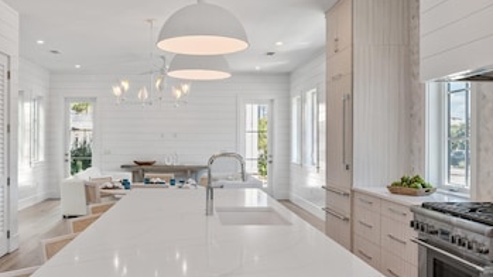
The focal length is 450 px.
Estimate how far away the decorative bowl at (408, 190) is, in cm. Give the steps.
Opposite edges: (387, 188), (434, 191)
Real span: about 38.3 cm
Apparent span = sqrt((434 - 387)^2 + (191 - 188)^2) = 47 px
Distance from the camera = focal length * real span / apparent span = 450 * 38.3 / 47 = 366.7 cm
